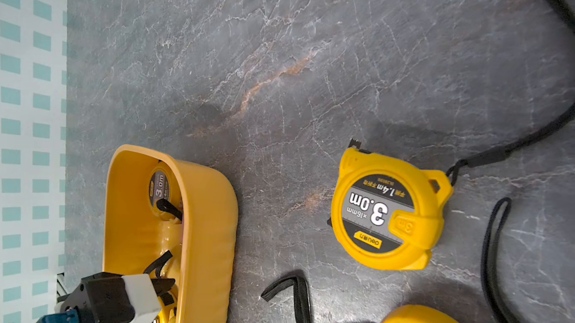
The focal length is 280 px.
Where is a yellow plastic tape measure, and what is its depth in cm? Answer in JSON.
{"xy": [389, 197], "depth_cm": 15.0}
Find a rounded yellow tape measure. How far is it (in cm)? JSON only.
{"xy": [419, 321], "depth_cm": 14.8}
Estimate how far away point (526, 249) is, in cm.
13.9
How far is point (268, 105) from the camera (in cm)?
24.4
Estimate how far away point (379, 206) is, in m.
0.153
